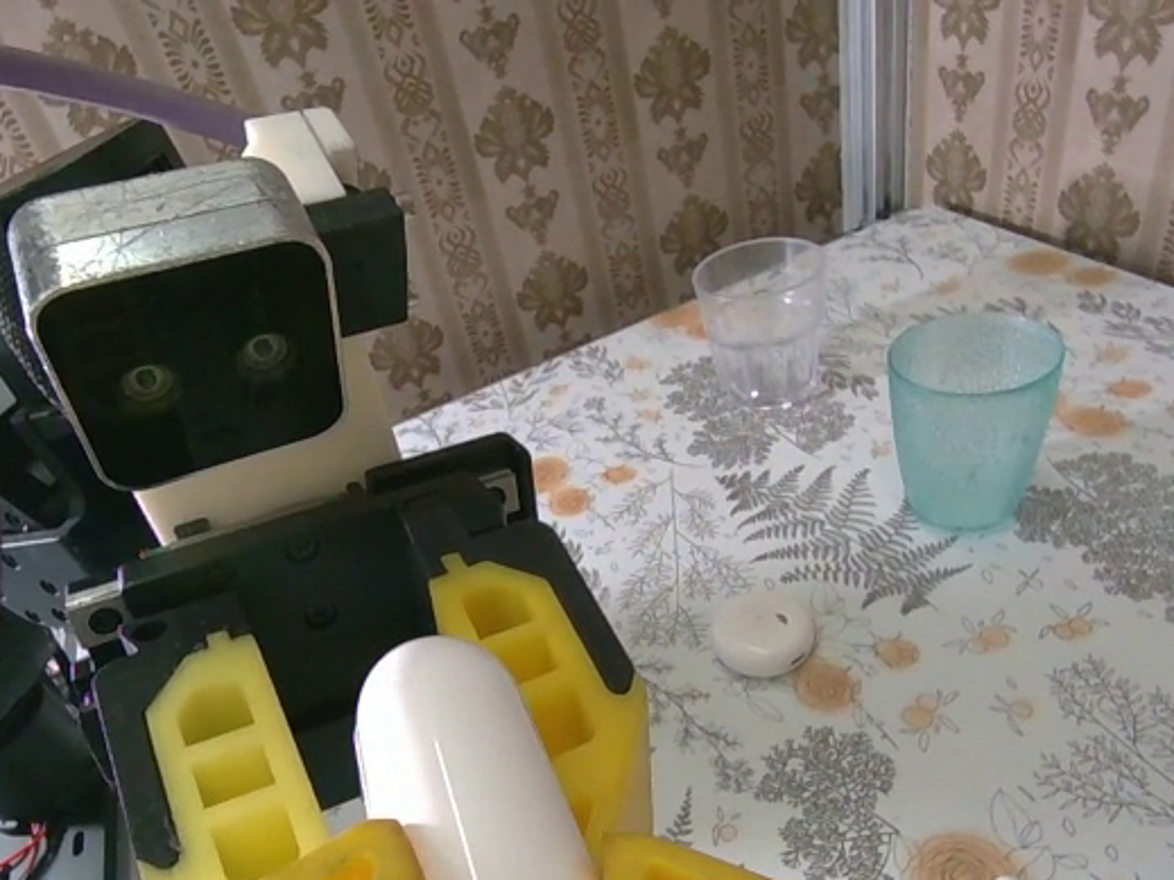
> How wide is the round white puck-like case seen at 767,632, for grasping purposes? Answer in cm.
about 4.9 cm
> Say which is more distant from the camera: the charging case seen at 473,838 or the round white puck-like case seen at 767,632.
the round white puck-like case
